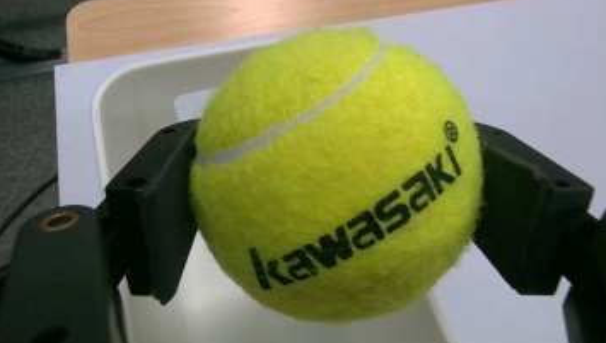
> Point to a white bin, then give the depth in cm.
(125, 96), 15.9cm
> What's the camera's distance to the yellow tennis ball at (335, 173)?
About 5.5cm.
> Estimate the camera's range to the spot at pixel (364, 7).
About 36.9cm.
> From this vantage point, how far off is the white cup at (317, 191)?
There isn't a white cup in this view.
